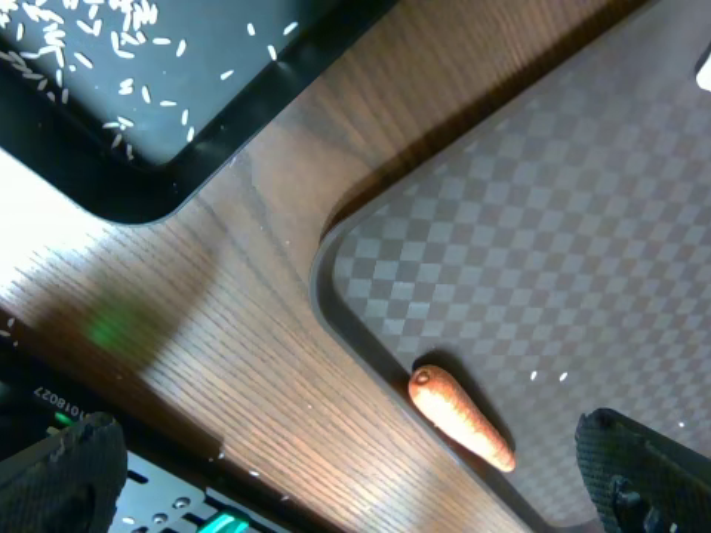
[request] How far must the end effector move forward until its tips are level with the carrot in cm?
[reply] 15.2 centimetres.
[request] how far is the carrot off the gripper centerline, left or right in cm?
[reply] Right 5.6 centimetres.
